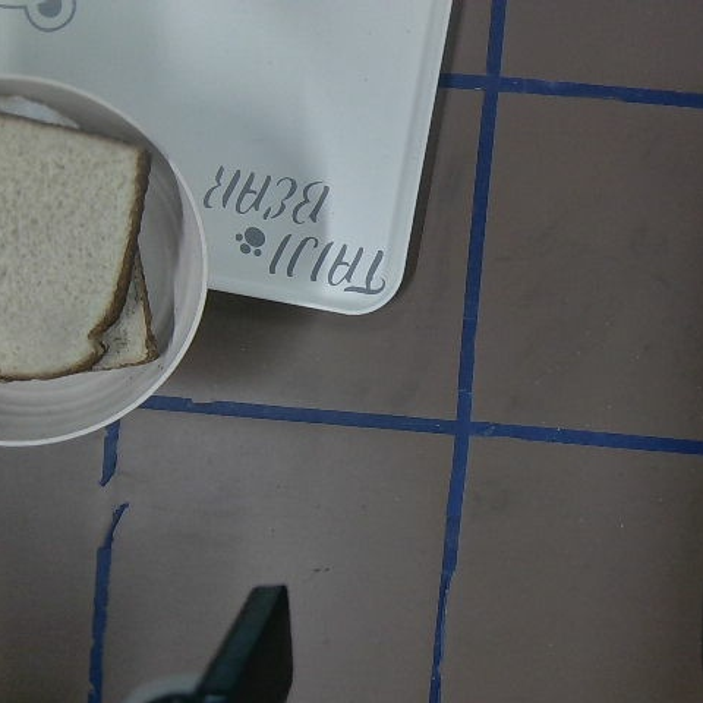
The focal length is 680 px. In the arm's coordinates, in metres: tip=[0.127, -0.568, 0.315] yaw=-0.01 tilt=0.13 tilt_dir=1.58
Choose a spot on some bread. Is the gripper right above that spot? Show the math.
Bread: pixel (56, 191)
Going straight down, the gripper lands at: (463, 444)
Gap right in the image ≈ -0.204 m
Gap up in the image ≈ 0.148 m
Image right, in the arm's axes = (cos(yaw), sin(yaw)) = (cos(-0.01), sin(-0.01)) = (1.000, -0.010)
Image up, in the arm's axes = (-sin(yaw), cos(yaw)) = (0.010, 1.000)
Move = gap right * image right + gap up * image up = -0.204 * (1.000, -0.010) + 0.148 * (0.010, 1.000) = (-0.203, 0.150) m
New position = tip + move = (0.127, -0.568) + (-0.203, 0.150) = (-0.076, -0.418) m
Length of the move = sqrt((-0.203)^2 + 0.150^2) = 0.252 m
Lined up (within 0.02 m)? 0.252 >= 0.02, so no
